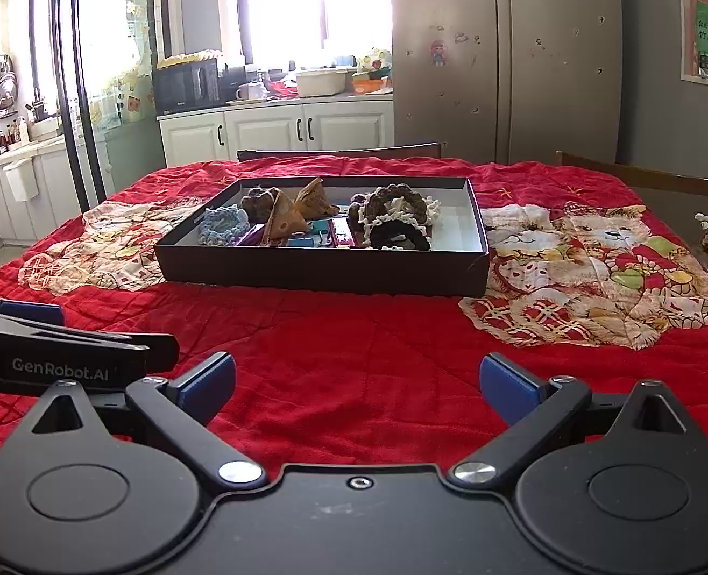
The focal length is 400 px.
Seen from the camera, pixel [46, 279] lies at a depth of 40.0 centimetres.
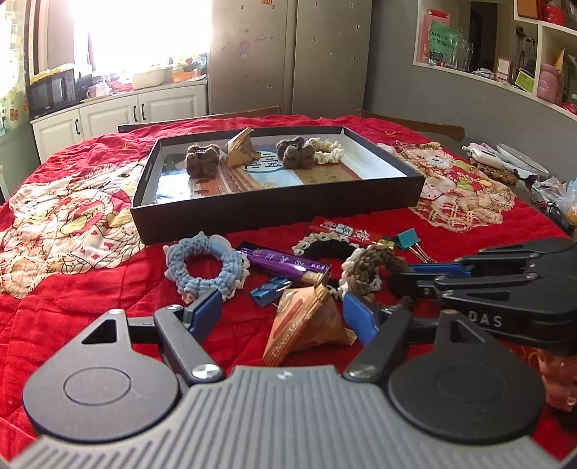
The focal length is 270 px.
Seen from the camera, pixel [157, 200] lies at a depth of 27.8 centimetres.
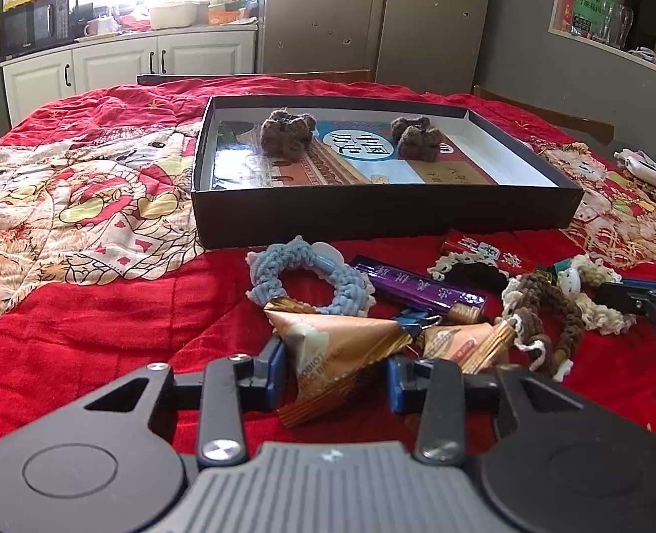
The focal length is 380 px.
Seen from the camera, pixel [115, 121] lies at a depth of 39.4 centimetres.
